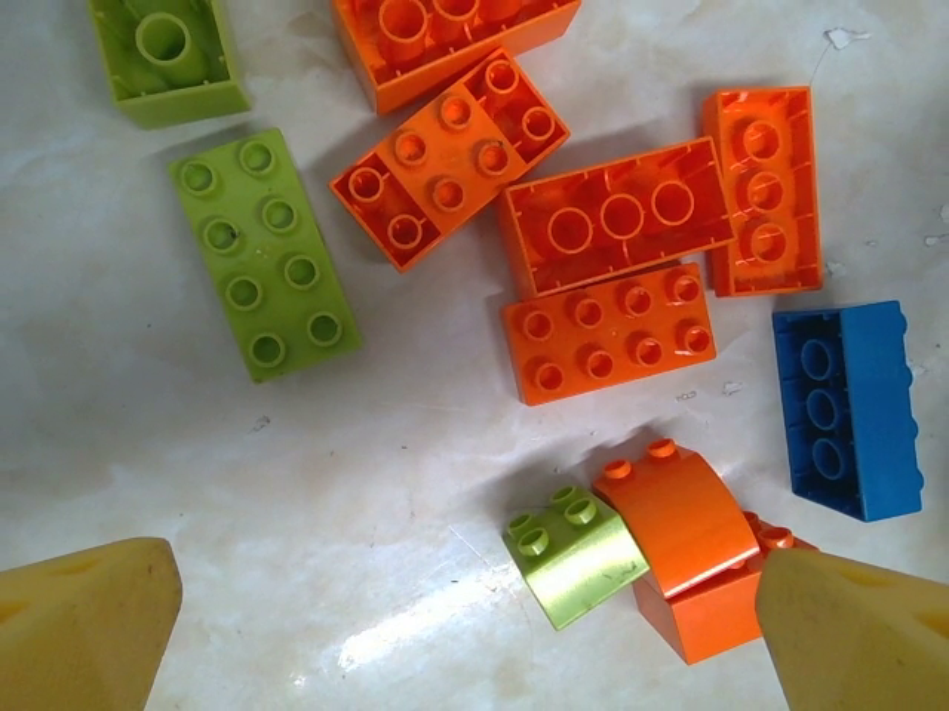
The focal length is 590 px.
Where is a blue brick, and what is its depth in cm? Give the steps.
Position in the image: (845, 408)
Edge pixels: (838, 309), (861, 520)
Size in pixels = √((861 - 838)² + (520 - 309)²) = 212 px
Actual size ≈ 6.3 cm
Depth = focal length × actual size / size in pixels = 590 × 6.3 / 212 = 17.5 cm
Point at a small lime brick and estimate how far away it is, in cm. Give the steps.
Position in the image: (576, 554)
Edge pixels: (525, 581), (623, 521)
Size in pixels = √((623 - 525)² + (581 - 521)²) = 115 px
Actual size ≈ 3.1 cm
Depth = focal length × actual size / size in pixels = 590 × 3.1 / 115 = 15.9 cm
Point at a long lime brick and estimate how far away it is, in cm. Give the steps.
Position in the image: (267, 252)
Edge pixels: (222, 145), (309, 364)
Size in pixels = √((309 - 222)² + (364 - 145)²) = 236 px
Actual size ≈ 6.3 cm
Depth = focal length × actual size / size in pixels = 590 × 6.3 / 236 = 15.8 cm
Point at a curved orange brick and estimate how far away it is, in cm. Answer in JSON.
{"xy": [679, 511], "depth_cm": 16.6}
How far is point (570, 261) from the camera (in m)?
0.169
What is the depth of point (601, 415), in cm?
19.0
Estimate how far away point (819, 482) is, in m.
0.190
